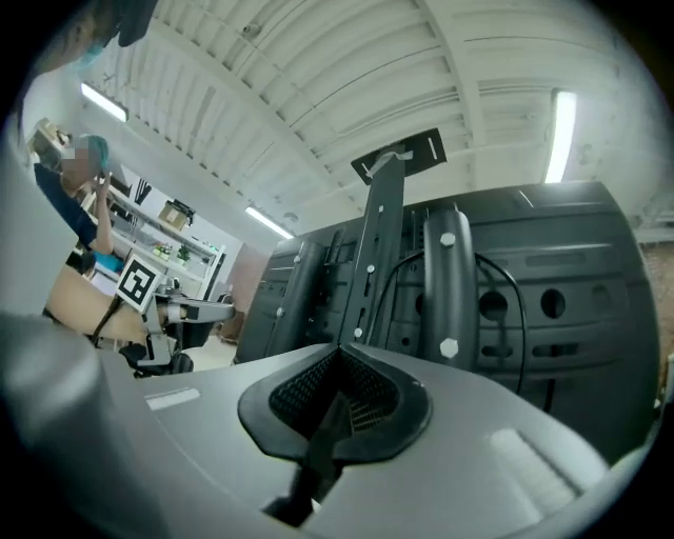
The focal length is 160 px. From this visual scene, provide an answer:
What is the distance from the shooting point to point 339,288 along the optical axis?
0.822 feet

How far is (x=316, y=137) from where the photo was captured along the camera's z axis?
1.265 metres

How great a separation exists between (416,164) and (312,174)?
4.609 feet

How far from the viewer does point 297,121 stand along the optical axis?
3.704 ft

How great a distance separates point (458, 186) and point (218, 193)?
10.666 feet

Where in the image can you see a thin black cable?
(523, 321)

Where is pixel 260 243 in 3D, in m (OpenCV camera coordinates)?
(-1.652, -0.486, 3.045)

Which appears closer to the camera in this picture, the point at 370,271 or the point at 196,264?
the point at 370,271

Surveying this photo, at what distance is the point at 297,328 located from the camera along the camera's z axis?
0.723 feet

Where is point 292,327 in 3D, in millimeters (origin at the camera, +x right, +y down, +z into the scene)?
(-71, 88, 217)

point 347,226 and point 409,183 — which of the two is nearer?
point 347,226

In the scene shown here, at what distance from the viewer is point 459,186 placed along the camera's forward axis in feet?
4.477

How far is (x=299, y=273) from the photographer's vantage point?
249 millimetres

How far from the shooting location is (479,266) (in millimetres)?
145

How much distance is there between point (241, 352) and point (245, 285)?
4871mm

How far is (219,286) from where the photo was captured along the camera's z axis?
5241 mm

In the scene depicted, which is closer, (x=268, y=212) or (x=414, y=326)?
(x=414, y=326)

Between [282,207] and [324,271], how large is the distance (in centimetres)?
243.3
